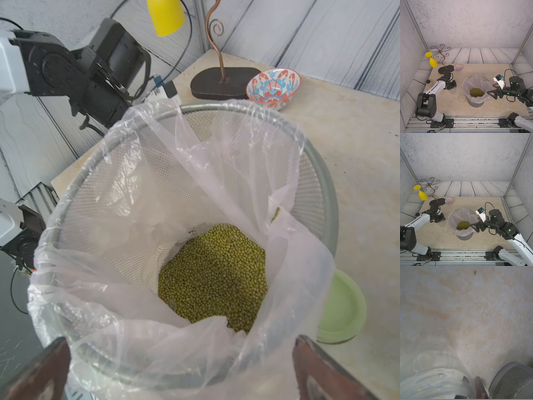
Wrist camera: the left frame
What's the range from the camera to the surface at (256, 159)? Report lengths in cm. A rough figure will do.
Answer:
23
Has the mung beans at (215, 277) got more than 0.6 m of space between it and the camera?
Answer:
No.
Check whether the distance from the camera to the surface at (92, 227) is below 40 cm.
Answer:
Yes.
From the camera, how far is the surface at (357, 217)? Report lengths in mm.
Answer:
408
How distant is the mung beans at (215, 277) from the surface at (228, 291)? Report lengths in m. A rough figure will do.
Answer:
0.03
